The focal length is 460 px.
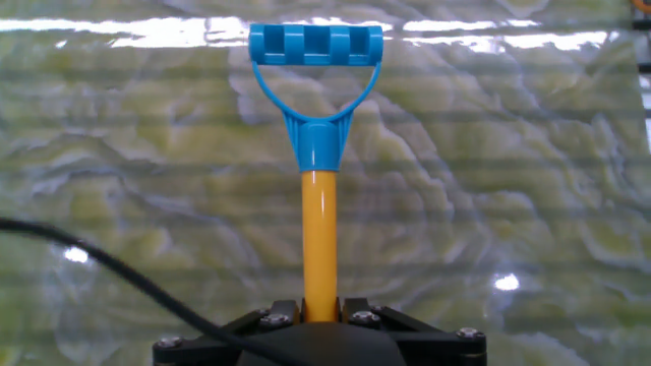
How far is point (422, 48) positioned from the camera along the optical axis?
0.380 m

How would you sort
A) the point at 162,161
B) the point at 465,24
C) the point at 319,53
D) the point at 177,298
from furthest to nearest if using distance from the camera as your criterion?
the point at 465,24, the point at 162,161, the point at 177,298, the point at 319,53

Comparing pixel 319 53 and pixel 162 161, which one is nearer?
pixel 319 53

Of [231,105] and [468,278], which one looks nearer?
[468,278]

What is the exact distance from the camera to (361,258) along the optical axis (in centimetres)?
34.3

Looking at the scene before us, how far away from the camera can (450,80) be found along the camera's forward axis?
37.4 centimetres

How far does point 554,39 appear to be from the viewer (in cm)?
38.2

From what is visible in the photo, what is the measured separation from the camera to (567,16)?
38.7cm

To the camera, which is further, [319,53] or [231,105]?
[231,105]

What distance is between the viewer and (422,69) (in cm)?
37.6

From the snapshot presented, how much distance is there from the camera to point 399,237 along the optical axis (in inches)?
13.63

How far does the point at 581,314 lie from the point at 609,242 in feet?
0.192

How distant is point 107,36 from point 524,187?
35.7 cm

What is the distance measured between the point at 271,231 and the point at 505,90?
0.714ft

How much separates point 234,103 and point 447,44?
7.14 inches

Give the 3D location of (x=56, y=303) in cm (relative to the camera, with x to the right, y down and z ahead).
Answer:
(-19.7, 9.1, 33.5)

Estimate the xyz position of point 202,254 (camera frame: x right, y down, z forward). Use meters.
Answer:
(-0.094, 0.057, 0.343)

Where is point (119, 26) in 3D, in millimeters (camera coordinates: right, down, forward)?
(-174, -126, 384)

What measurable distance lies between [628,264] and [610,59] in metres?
0.166

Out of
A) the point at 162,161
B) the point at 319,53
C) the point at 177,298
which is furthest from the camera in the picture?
the point at 162,161

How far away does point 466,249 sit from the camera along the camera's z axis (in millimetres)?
344

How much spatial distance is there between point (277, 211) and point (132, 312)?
126 mm

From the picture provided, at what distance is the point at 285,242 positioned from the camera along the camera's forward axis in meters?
0.346
